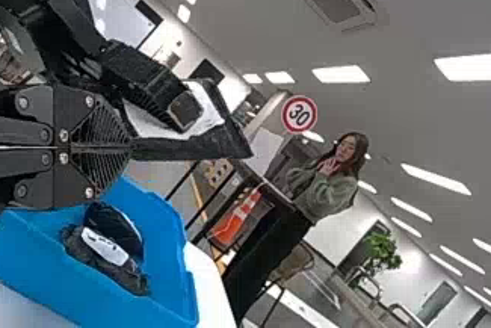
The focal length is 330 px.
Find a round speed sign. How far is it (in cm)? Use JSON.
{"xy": [298, 109], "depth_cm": 371.0}
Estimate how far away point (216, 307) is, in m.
0.599
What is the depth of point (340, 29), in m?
3.470
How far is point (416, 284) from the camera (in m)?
6.838
